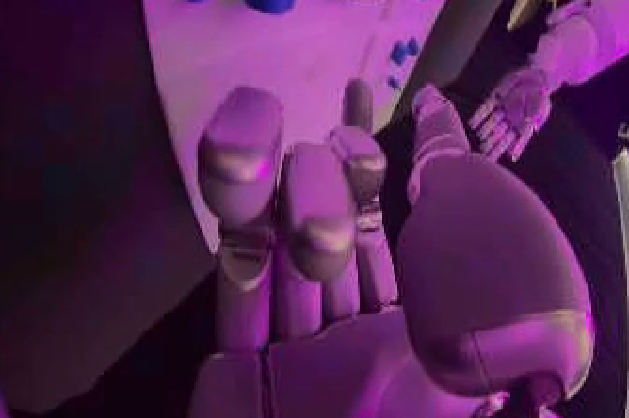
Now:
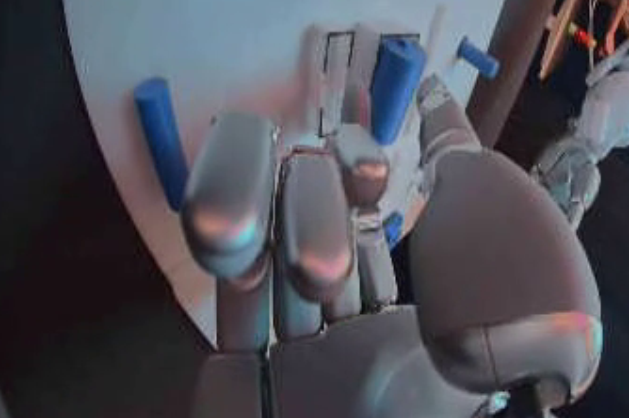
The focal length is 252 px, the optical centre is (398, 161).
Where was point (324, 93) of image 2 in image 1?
out of view
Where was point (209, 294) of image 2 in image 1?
[190, 126]
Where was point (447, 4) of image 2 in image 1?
out of view
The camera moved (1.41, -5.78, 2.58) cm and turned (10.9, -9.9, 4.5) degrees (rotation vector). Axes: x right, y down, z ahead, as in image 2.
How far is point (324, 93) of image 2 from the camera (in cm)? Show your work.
In image 1: out of view, so can't triangulate
Depth by eye ≈ 14.3 cm
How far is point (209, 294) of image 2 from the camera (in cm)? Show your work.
In image 1: (190, 126)
Lens distortion: too large to triangulate
Depth by eye ≈ 14.5 cm
